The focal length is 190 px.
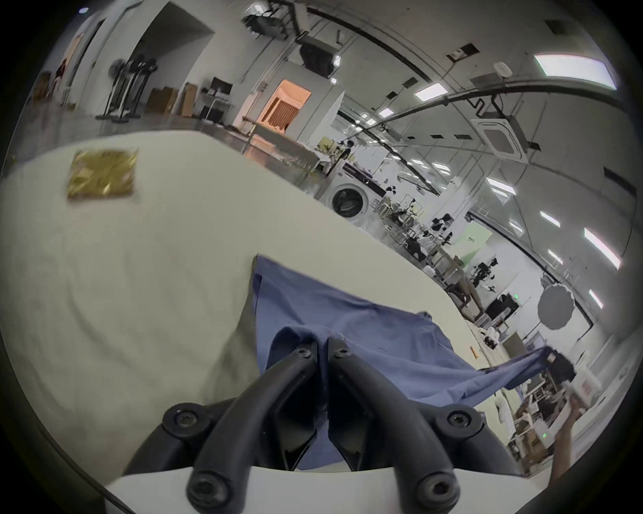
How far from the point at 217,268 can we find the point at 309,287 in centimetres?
17.8

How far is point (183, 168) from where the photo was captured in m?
0.435

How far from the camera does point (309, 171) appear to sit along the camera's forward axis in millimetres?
1981

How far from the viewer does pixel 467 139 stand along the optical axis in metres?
5.778

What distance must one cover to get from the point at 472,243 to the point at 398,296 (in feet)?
18.979

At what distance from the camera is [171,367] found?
140 millimetres

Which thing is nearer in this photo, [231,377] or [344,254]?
[231,377]

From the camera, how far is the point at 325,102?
5174 millimetres

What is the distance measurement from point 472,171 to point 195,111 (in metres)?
9.601

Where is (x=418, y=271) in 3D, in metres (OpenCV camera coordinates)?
(0.636, 0.096, 1.163)

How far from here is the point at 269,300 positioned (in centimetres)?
30.1

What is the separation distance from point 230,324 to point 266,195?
52.2 cm

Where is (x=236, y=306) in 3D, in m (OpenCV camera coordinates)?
(-0.123, 0.073, 0.259)

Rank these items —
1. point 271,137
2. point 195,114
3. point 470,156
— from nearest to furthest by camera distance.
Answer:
1. point 271,137
2. point 195,114
3. point 470,156

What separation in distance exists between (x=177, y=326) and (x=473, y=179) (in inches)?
345.14

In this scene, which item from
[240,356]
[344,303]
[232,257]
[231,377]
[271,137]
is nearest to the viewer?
[231,377]

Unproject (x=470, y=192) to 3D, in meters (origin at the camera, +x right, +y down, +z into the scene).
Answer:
(5.909, -2.576, 5.896)

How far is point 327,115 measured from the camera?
570.3 centimetres

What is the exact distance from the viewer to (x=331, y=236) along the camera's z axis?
27.46 inches

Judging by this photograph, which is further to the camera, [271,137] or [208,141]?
[271,137]

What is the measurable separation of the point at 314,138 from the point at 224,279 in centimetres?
741.7

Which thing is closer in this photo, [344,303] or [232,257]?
[232,257]

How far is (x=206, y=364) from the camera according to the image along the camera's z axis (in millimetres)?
171
